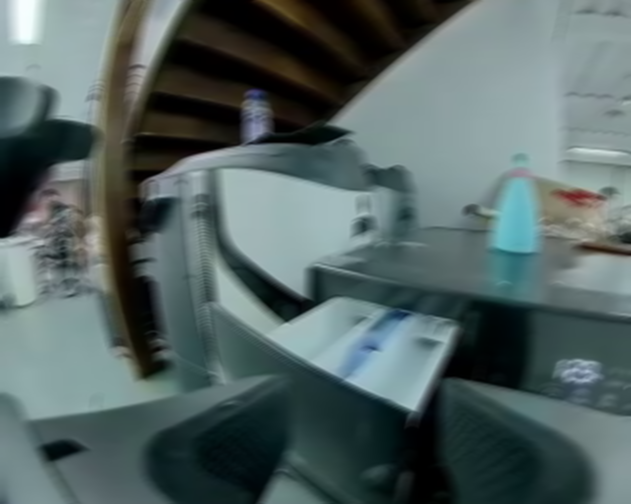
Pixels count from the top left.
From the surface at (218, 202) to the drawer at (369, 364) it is 0.542 m.
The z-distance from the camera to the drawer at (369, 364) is 0.211 m.
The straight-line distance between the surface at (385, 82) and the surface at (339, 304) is 1.793 m.
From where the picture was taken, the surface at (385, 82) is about 1.554 m away.
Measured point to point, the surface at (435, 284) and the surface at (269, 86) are 1.648 m apart.
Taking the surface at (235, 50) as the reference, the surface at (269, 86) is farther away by 0.366 m.
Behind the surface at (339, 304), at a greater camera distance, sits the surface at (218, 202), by 0.294 m.
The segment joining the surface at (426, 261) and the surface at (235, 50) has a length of 1.360 m.
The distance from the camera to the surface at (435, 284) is 0.237 m.
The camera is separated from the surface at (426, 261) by 0.327 m.
